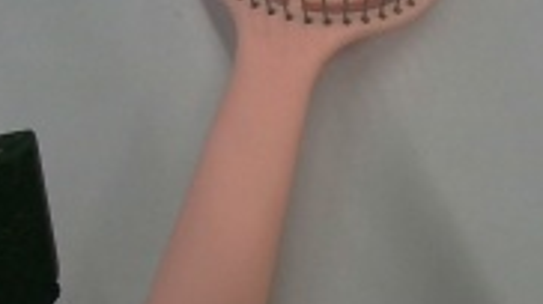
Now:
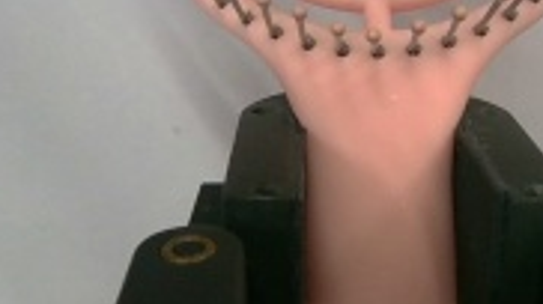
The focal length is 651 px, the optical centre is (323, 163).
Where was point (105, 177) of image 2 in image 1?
[113, 38]
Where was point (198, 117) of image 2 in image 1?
[195, 8]
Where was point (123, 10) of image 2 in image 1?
out of view
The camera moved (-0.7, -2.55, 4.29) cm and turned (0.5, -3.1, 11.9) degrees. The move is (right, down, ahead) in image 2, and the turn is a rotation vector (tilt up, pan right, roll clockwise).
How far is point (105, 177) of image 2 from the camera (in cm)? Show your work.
Same point in image 1: (113, 38)
Lens distortion: small
Corrected for the turn = (113, 38) rotated by (-0.5, 3.1, -11.9) degrees = (131, 87)
Shift in y = 87 - 177 = -90 px
Pixels from centre = 87 - 163 = -76 px
Depth = (focal length * move down - pixels from centre * move ahead) / shift = (651 * (-2.55) - (-76) * 4.29) / (-90) = (-1660.05 - (-326.04)) / (-90) = -1334.01 / (-90) = 14.8 cm
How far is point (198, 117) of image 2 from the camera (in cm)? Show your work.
Same point in image 1: (195, 8)
Lens distortion: small
Corrected for the turn = (195, 8) rotated by (-0.5, 3.1, -11.9) degrees = (203, 41)
Shift in y = 41 - 117 = -76 px
Pixels from centre = 41 - 163 = -122 px
Depth = (focal length * move down - pixels from centre * move ahead) / shift = (651 * (-2.55) - (-122) * 4.29) / (-76) = (-1660.05 - (-523.38)) / (-76) = -1136.67 / (-76) = 15.0 cm
